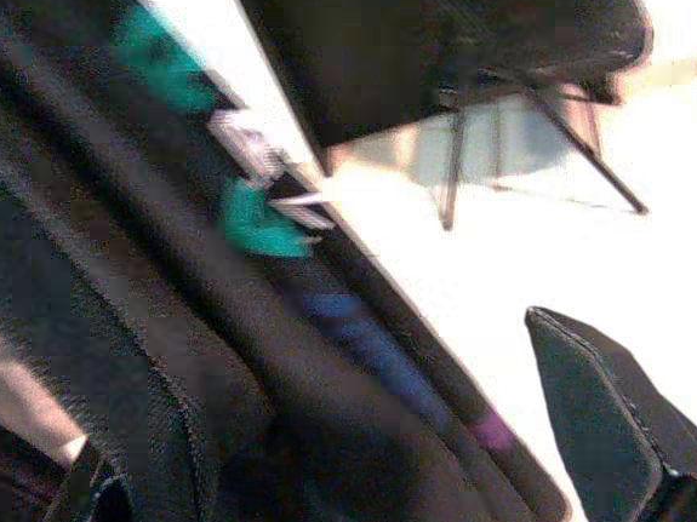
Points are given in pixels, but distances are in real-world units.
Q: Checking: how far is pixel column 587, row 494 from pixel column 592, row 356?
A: 23 mm
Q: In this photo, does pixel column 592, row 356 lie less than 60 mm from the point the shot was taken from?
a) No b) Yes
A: a) No
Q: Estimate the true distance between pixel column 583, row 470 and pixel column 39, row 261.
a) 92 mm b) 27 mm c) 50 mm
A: a) 92 mm
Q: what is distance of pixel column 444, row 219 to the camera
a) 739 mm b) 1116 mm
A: b) 1116 mm
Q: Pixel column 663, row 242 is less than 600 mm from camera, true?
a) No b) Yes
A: a) No
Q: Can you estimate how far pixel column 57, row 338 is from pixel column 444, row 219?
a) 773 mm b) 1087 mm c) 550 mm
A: b) 1087 mm
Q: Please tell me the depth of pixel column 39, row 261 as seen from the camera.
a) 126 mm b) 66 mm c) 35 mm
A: b) 66 mm
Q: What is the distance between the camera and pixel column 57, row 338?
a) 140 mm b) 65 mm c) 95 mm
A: b) 65 mm
